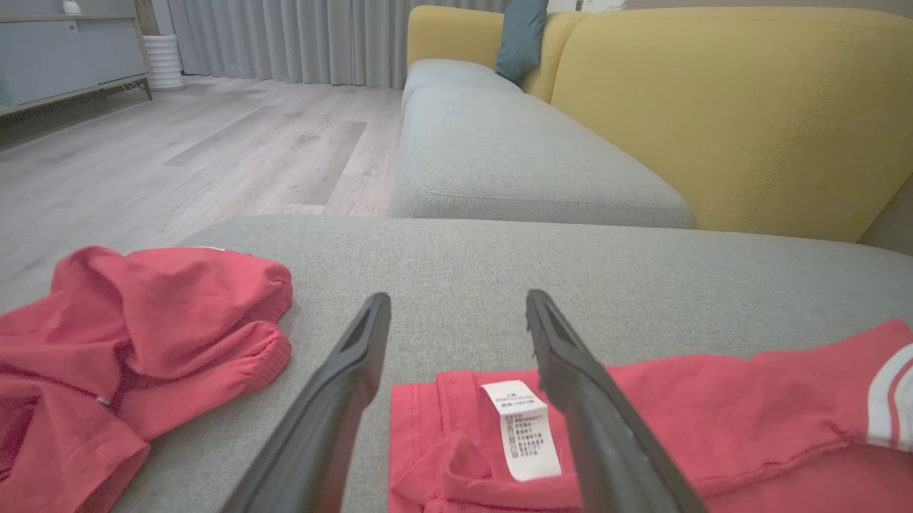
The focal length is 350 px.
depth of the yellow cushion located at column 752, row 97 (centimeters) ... 57.8
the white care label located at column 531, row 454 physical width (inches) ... 1.0
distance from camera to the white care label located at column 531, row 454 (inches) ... 6.6
